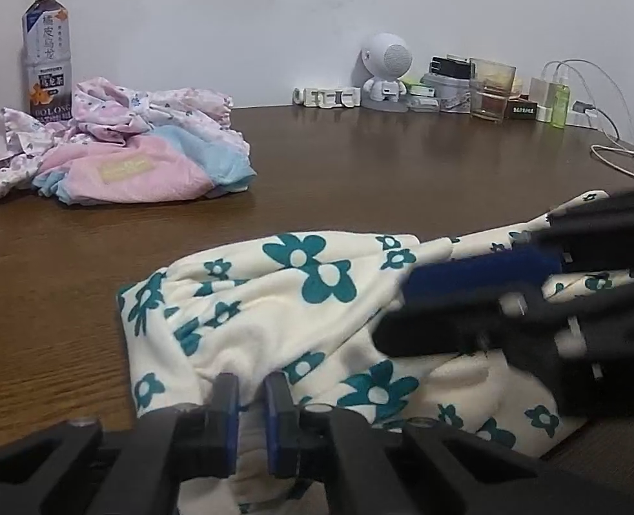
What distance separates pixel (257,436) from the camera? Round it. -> Pixel (257,436) sits about 6 inches away.
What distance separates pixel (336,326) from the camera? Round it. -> Pixel (336,326) sits about 7 inches away.
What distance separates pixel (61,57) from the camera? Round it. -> Pixel (61,57) sits about 20 inches away.
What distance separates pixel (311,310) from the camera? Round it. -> Pixel (311,310) sits about 7 inches away.
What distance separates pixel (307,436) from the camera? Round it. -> Pixel (307,436) sits about 4 inches away.
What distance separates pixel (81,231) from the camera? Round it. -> Pixel (81,231) sits about 12 inches away.
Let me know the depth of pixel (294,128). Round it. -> 24 inches, roughly.
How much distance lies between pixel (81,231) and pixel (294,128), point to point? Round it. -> Roughly 14 inches in a straight line.
